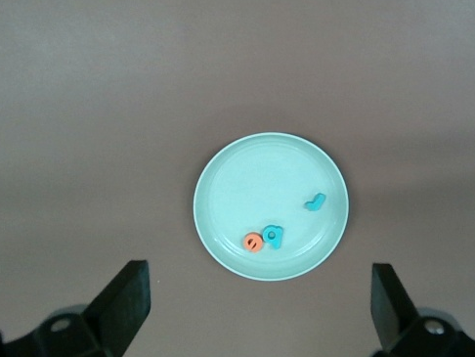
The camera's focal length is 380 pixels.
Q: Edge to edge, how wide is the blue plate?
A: 20.0cm.
